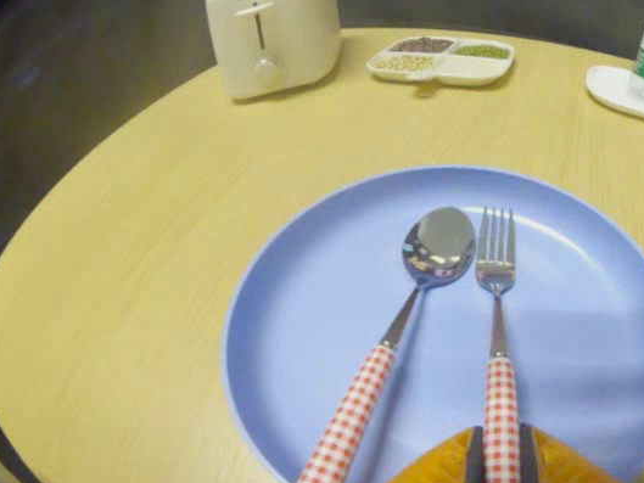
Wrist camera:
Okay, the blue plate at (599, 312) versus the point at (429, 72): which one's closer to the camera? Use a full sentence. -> Of the blue plate at (599, 312) and the point at (429, 72), the camera is closer to the blue plate at (599, 312).
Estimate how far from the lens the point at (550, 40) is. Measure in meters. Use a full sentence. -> Relative to the camera, the point at (550, 40) sits at a depth of 0.524 metres.
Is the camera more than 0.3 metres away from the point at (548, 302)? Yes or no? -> No.
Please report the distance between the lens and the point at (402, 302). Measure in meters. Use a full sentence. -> From the viewpoint of this photo, the point at (402, 302) is 0.205 metres away.
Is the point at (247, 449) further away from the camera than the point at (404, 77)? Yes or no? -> No.
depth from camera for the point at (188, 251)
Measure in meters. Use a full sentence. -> The camera is separated from the point at (188, 251) by 0.300 metres.
